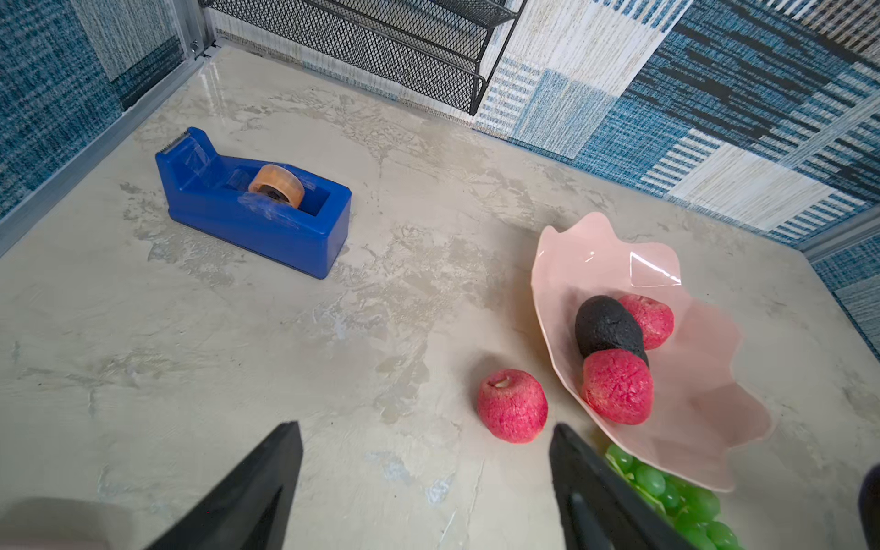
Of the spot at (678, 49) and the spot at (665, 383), the spot at (678, 49) is higher.
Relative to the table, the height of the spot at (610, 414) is 5.3 cm.
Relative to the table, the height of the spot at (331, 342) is 0.0 cm.
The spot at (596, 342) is 4.3 cm above the table.
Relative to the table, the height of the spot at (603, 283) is 1.9 cm.
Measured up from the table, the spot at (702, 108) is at 13.0 cm.
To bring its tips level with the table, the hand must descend 16.8 cm.
